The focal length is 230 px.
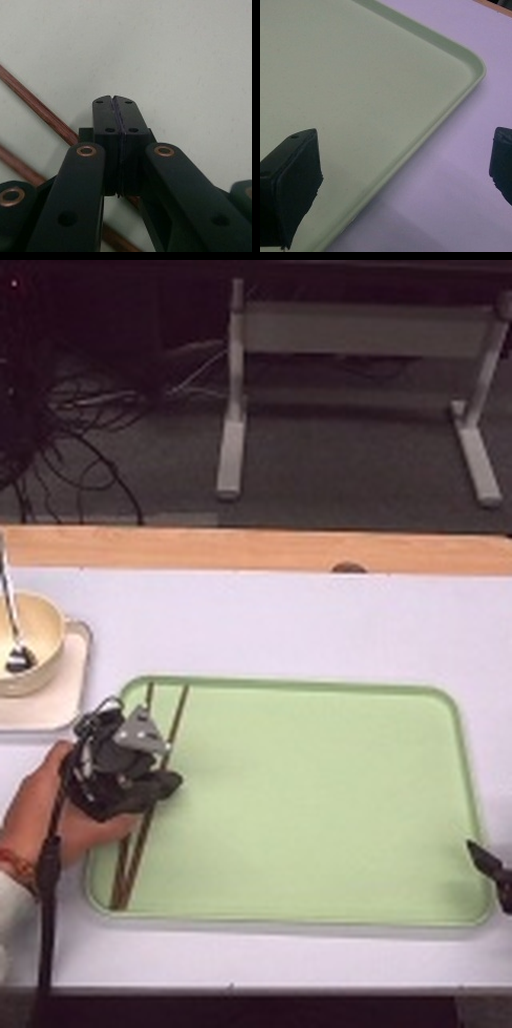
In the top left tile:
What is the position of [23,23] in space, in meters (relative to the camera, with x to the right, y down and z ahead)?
(-0.059, -0.059, 0.125)

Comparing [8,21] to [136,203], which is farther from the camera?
[8,21]

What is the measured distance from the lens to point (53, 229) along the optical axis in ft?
0.155

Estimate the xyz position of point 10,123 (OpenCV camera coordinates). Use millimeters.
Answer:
(-57, -1, 107)

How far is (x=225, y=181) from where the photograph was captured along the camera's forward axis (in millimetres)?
114

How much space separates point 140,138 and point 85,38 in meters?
0.076

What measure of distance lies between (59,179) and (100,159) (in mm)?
15

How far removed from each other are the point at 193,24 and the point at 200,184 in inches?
4.25

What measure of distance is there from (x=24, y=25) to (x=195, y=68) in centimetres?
10.0

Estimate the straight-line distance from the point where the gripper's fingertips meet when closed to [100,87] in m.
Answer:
0.020

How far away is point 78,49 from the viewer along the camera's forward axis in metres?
0.124

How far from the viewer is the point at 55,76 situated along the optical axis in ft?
0.386

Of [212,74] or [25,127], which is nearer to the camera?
[25,127]

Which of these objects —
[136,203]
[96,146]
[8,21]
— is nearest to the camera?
[96,146]

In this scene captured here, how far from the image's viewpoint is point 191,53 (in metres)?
0.133

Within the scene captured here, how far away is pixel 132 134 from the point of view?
8.1 cm

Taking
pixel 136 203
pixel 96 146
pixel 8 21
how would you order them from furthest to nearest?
pixel 8 21, pixel 136 203, pixel 96 146

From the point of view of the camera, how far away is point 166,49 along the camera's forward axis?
13.2 cm

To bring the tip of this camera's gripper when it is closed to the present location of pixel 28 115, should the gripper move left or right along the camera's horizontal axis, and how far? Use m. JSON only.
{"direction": "left", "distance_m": 0.040}

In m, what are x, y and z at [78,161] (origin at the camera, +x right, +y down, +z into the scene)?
(-0.015, 0.011, 0.070)

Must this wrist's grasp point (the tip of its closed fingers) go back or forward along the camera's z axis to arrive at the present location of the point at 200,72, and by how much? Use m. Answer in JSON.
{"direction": "forward", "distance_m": 0.023}

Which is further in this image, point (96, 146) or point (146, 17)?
point (146, 17)

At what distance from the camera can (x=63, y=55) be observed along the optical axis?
122 mm

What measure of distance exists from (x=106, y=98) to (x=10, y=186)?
0.065 meters

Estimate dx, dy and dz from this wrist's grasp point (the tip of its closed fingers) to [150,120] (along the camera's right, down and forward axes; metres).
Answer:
(0.021, 0.002, 0.010)

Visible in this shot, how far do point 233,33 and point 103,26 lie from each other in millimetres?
76

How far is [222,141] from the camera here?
120mm
